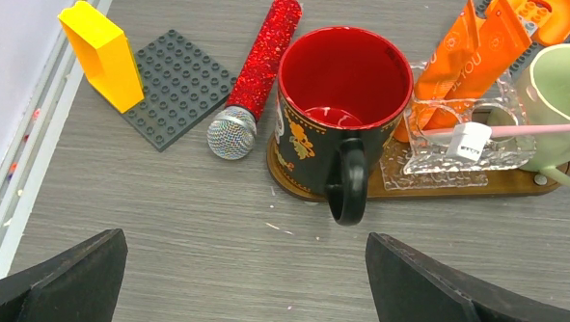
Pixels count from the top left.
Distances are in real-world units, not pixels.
d(point 473,175, point 467,242): 6.5 cm.
point 483,136 depth (from camera): 25.1 cm.
closer: point 196,109 or point 466,126: Point 466,126.
Euclidean point 483,136–point 226,296: 24.8 cm.
